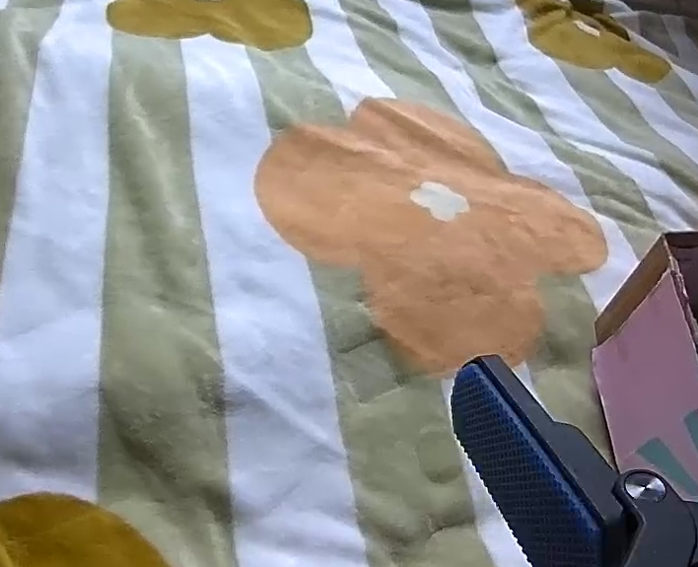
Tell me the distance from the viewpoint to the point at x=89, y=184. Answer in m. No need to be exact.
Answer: 0.41 m.
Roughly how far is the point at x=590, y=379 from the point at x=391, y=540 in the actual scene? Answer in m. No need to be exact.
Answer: 0.18 m.
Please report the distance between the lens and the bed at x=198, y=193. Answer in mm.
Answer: 437 mm.
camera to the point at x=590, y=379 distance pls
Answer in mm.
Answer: 404 mm.
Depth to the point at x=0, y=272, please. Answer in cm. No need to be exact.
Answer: 35 cm.
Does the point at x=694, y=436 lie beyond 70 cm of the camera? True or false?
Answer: False.
